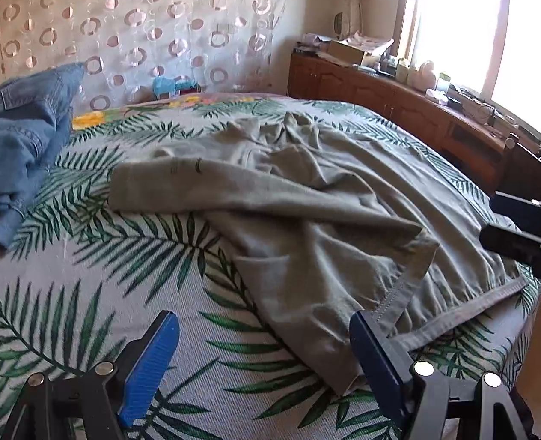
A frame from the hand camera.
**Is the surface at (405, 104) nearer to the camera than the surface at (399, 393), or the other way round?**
The surface at (399, 393)

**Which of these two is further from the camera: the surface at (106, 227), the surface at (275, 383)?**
The surface at (106, 227)

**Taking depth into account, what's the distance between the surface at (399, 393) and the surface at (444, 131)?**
Roughly 1503mm

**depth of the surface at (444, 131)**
Roughly 1142mm

